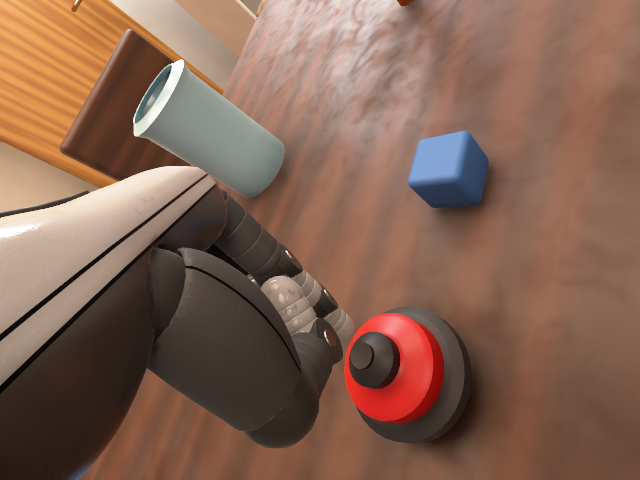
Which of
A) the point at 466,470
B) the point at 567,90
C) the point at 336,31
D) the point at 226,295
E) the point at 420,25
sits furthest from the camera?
the point at 336,31

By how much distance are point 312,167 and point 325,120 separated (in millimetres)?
56

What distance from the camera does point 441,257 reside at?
9.15 inches

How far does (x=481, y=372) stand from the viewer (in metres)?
0.19

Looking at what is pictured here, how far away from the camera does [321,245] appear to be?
1.026 feet

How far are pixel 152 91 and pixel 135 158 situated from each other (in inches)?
25.17

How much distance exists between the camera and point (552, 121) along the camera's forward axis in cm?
22.0

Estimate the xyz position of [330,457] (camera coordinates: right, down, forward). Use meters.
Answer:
(0.006, 0.130, 0.228)

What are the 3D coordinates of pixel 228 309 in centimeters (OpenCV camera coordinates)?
(-2.0, 1.5, 8.4)

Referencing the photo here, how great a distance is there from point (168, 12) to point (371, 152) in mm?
2284

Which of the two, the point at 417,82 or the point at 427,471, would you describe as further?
the point at 417,82

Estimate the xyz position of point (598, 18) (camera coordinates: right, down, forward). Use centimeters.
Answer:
(16.5, -13.1, 22.7)

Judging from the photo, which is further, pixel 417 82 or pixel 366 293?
pixel 417 82

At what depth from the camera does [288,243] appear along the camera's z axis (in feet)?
1.13

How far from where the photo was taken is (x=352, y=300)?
0.874 ft

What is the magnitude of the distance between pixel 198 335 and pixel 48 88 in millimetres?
1923

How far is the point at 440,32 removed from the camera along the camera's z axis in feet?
1.05

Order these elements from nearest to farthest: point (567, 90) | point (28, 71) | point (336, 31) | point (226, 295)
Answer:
1. point (226, 295)
2. point (567, 90)
3. point (336, 31)
4. point (28, 71)

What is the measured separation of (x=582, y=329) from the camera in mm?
169

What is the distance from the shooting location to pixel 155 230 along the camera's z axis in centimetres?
8.6

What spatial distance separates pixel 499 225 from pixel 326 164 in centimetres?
18.0

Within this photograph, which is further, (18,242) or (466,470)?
(466,470)

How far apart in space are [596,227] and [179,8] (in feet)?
8.19
